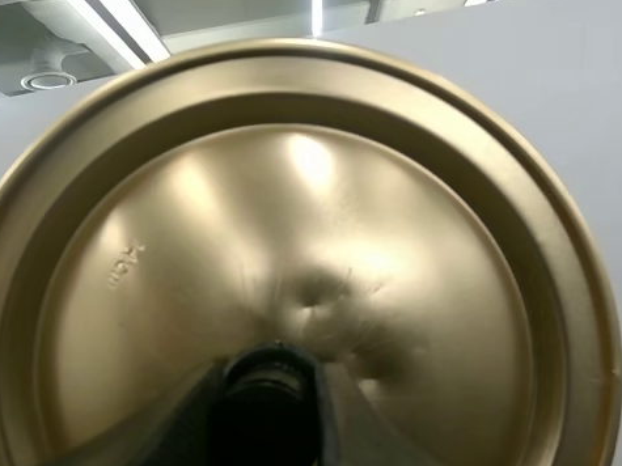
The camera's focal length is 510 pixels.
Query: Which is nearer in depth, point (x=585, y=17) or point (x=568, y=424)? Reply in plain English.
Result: Point (x=568, y=424) is closer to the camera.
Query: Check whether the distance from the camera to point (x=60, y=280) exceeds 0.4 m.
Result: no
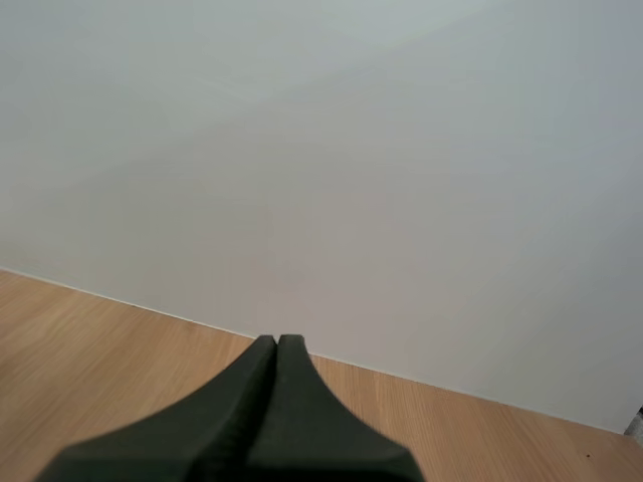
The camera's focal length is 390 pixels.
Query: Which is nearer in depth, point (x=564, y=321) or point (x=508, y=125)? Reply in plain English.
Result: Point (x=508, y=125) is closer to the camera.
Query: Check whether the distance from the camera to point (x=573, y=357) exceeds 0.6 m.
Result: no
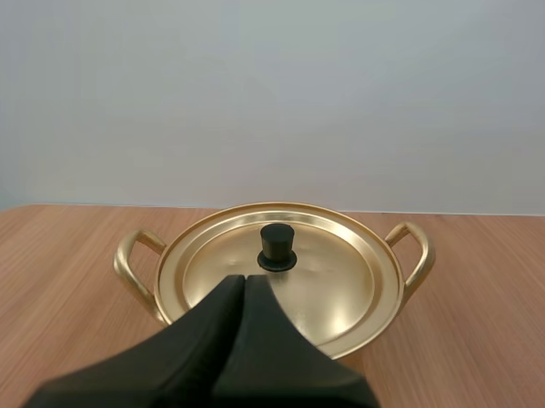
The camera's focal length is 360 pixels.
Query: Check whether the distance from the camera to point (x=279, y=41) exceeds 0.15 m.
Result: yes
